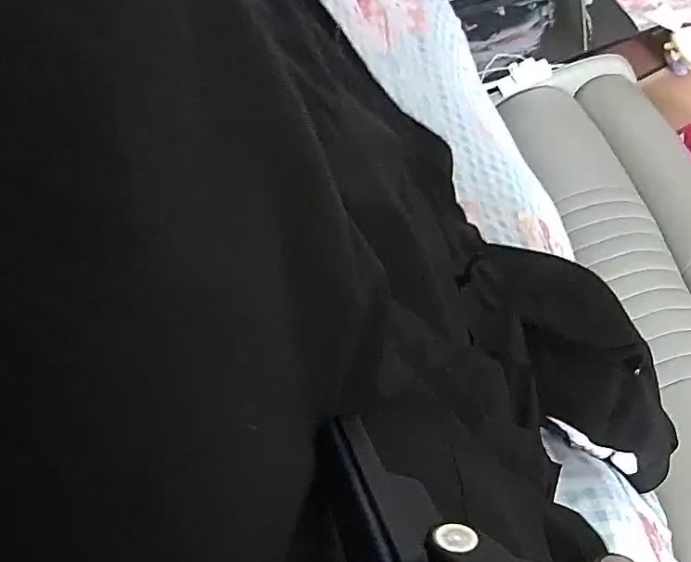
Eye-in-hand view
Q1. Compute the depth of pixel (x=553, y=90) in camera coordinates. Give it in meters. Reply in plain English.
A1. 1.55 m or so.

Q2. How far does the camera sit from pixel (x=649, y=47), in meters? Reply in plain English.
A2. Somewhere near 1.54 m.

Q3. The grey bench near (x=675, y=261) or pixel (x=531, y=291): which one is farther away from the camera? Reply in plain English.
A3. That would be the grey bench near (x=675, y=261).

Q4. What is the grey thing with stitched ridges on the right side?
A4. It is a padded grey seat or cushion, like part of a sofa or bench.

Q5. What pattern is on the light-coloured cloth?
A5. Pale blue checks with pinkish flowers

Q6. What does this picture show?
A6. Black fabric lies over a pale, flower-patterned cloth, with a grey padded surface beside it and part of a dark gripper at the bottom edge.

